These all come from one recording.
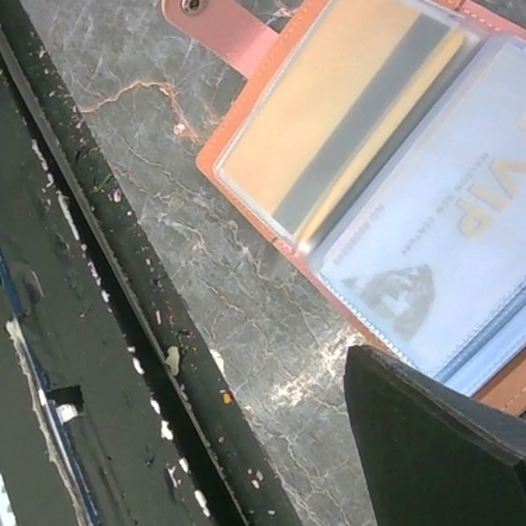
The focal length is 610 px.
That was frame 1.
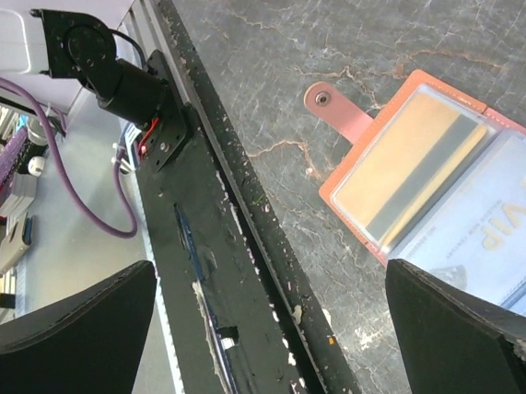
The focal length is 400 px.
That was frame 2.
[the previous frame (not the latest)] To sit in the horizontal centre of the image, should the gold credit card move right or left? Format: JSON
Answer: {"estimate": "left"}
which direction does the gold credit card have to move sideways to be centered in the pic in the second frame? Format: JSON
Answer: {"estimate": "left"}
